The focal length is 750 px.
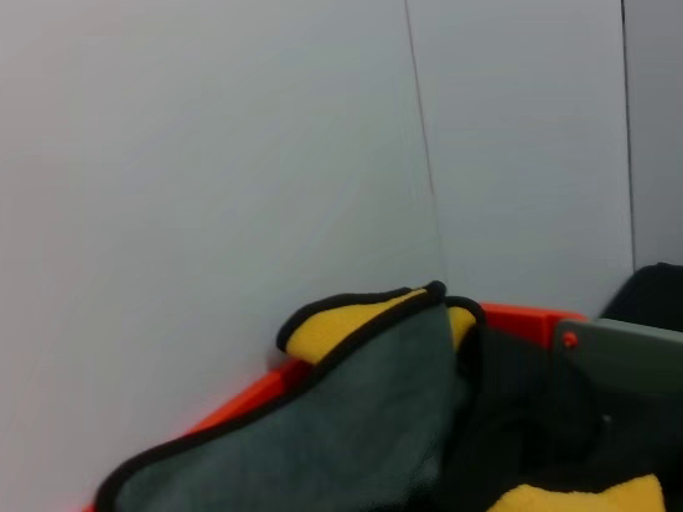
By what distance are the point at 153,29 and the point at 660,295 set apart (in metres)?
0.696

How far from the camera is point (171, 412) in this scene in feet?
1.292

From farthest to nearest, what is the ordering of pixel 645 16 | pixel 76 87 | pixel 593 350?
pixel 645 16
pixel 593 350
pixel 76 87

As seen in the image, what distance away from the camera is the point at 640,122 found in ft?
2.613

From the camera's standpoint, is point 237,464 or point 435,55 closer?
point 237,464

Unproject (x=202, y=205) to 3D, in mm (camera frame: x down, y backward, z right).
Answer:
(-26, -390, -71)

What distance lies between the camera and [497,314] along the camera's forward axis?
1.507ft

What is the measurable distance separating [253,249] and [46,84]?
14.3cm

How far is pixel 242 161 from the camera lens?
0.405 metres

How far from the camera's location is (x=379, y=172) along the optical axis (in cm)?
49.9

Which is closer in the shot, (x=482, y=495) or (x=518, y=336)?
(x=482, y=495)

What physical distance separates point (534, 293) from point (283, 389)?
1.149 feet

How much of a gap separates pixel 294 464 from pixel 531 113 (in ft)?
1.345

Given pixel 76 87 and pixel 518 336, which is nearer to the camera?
pixel 76 87

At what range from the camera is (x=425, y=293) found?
41.0 centimetres

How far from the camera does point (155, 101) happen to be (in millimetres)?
359

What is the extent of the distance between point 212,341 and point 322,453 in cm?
8.8

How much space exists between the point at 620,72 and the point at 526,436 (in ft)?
1.746

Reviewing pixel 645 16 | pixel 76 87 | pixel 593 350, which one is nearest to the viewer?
pixel 76 87

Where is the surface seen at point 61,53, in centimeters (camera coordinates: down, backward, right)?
(-8.5, -32.1, -11.7)

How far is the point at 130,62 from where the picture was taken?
1.133 ft

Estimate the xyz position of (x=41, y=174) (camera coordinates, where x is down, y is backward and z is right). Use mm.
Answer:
(-35, -322, -126)

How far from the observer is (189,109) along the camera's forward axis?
374 mm
